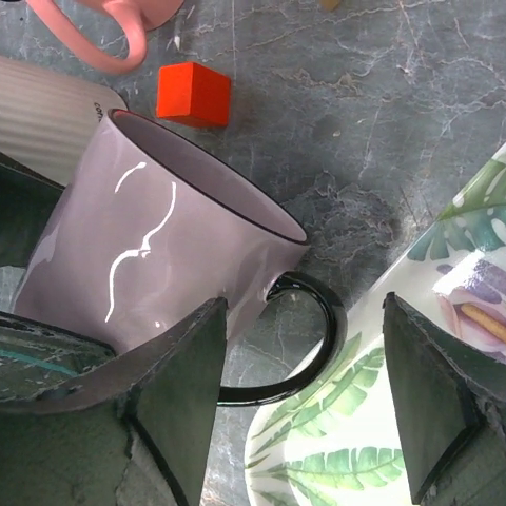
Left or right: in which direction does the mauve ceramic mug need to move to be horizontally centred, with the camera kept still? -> right
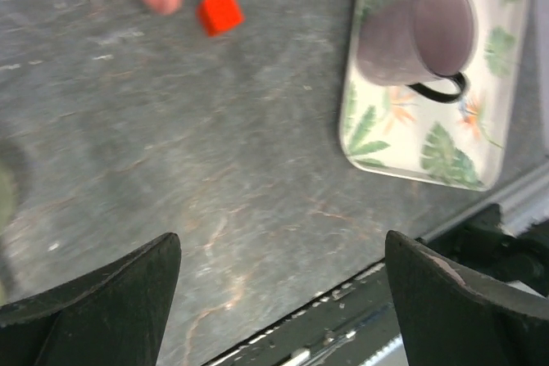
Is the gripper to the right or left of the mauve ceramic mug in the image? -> left
